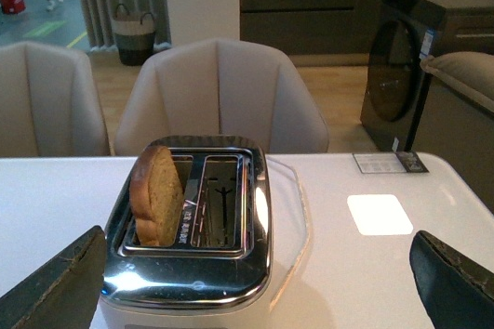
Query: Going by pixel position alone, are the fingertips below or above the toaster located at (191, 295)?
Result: above
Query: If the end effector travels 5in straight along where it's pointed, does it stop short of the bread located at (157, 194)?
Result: yes
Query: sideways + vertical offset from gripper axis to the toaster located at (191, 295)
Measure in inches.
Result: left: 1.4in / down: 6.1in
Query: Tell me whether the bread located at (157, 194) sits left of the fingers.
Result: yes
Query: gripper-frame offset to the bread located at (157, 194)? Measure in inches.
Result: left: 2.9in / down: 5.2in / forward: 8.1in
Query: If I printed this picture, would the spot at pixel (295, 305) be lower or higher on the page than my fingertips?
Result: lower
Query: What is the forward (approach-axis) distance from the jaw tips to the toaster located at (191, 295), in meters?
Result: 0.110m
